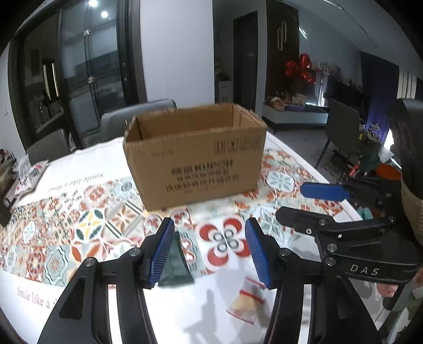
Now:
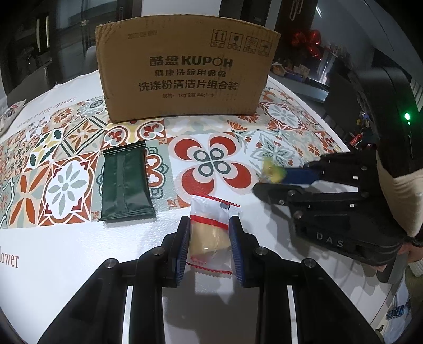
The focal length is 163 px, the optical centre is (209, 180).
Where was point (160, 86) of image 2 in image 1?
[182, 187]
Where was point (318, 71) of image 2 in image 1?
[315, 93]
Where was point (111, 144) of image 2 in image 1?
[151, 230]
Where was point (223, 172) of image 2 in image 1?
[233, 248]
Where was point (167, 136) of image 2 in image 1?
[192, 223]
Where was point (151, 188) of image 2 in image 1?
[188, 264]
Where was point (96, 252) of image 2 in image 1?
[157, 304]
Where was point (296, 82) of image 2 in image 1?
[296, 113]
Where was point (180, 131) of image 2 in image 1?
[201, 217]
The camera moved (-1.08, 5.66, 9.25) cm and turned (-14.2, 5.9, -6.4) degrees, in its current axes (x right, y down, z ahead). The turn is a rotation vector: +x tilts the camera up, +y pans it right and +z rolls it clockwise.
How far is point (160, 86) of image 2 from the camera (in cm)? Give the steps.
Same point in image 1: (182, 187)
Lens distortion: too large to triangulate
Depth by eye ≈ 17.7 cm
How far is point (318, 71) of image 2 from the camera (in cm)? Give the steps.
Same point in image 1: (315, 93)
Lens distortion: too large to triangulate
Depth by eye ≈ 201.3 cm
